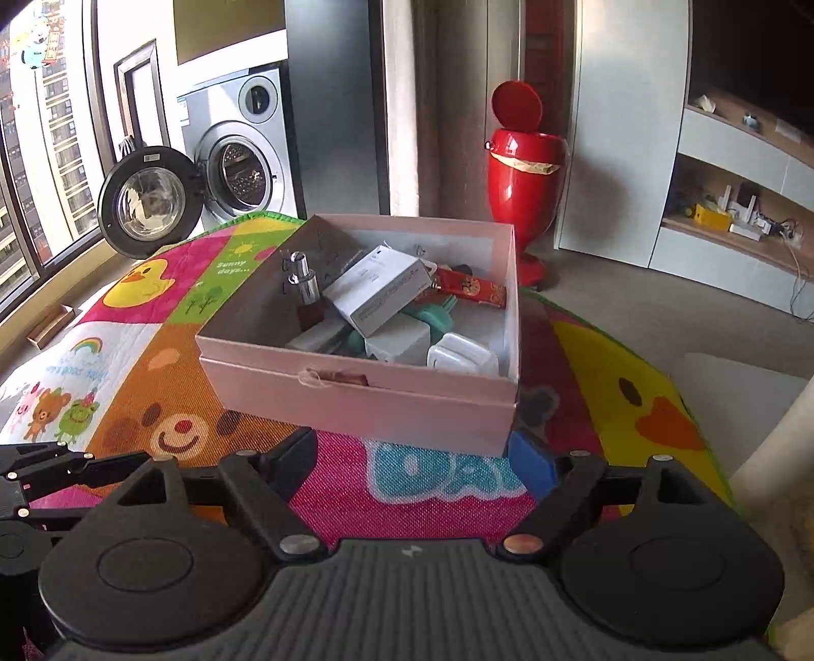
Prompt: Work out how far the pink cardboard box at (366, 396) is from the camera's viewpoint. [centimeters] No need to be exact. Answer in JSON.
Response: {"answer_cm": 20}

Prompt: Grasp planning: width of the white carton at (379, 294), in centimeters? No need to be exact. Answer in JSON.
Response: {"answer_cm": 7}

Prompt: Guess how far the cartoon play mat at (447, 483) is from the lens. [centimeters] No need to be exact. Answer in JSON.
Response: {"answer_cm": 21}

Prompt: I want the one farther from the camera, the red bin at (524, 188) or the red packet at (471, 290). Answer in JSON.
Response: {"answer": "red bin"}

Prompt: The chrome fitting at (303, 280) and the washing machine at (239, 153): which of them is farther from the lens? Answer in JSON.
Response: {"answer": "washing machine"}

